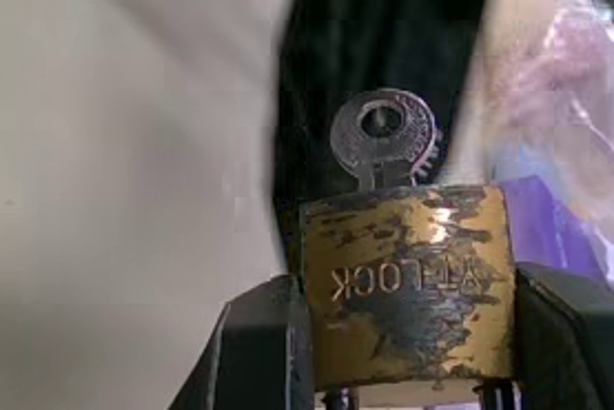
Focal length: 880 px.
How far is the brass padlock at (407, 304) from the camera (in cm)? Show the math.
Physical span ≈ 2.5 cm
Endpoints: (407, 187), (407, 406)
Span in the image = 406 - 187 = 219 px
Distance from the camera = focal length · physical span / span in the image = 880 · 2.5 / 219 = 10.0 cm
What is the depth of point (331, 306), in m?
0.098
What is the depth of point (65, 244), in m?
0.204
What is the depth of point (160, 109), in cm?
24.9
